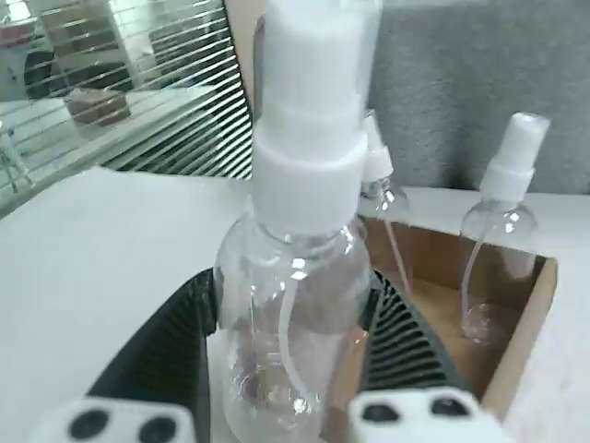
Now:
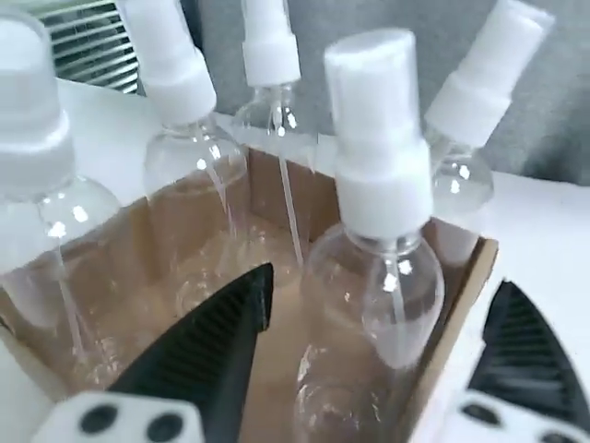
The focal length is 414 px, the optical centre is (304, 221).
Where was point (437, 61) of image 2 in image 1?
[497, 120]
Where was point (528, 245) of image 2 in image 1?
out of view
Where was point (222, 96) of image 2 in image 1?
hidden
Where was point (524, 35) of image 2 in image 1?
[531, 135]
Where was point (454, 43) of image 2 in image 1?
[508, 105]
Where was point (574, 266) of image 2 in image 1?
out of view
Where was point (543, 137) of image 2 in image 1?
out of view
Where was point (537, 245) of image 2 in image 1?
out of view
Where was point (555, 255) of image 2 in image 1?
out of view
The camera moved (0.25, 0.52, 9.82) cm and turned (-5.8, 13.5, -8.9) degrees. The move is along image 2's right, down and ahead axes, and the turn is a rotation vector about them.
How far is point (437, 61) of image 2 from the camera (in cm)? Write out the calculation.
Same point in image 1: (497, 120)
Lens distortion: small
Corrected for the turn = (497, 120) rotated by (5.8, -13.5, 8.9) degrees = (407, 107)
Shift in y = 107 − 61 = 46 px
Pixels from centre = 107 − 221 = -114 px
Depth = (focal length × move down − pixels from centre × move ahead) / shift = (414 × 0.52 − (-114) × 9.82) / 46 = (215.28 − (-1119.48)) / 46 = 1334.76 / 46 = 29.0 cm
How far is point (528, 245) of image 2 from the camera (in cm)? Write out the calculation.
Same point in image 1: out of view, so can't triangulate
Estimated depth ≈ 30.0 cm
